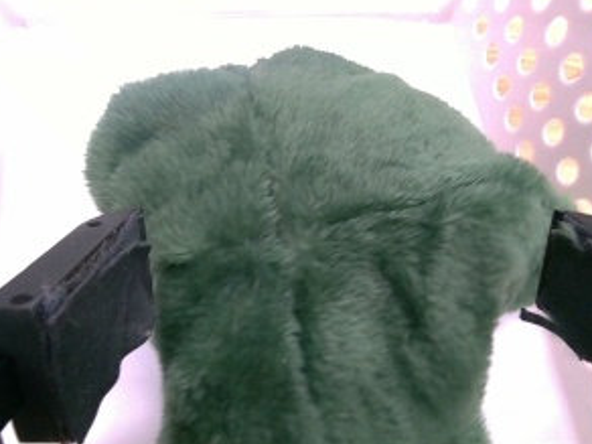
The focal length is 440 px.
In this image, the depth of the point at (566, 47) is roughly 14.4 centimeters.
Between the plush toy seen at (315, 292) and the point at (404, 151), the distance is 4.3 centimeters.
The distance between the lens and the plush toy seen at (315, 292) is 9.5 centimeters.
